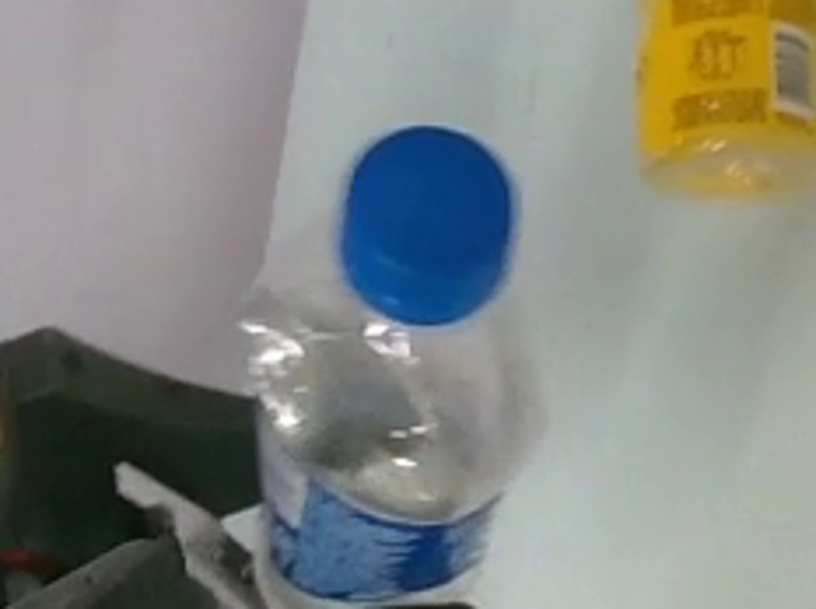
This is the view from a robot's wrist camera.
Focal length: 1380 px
Select the object that is smaller in real life: the yellow bottle or the blue cap at (425, 236).
Answer: The blue cap.
To get to the yellow bottle, does the label need to travel up or down in the frame?
Answer: Up.
Measured against the yellow bottle, does the label sit left or right in the frame?
Answer: Left.
When the yellow bottle is moved to the blue cap at (425, 236), does it go right or left in the photo?
Answer: Left.
From the camera's point of view, does the label need to move closer or farther to get to the yellow bottle?
Answer: Farther.
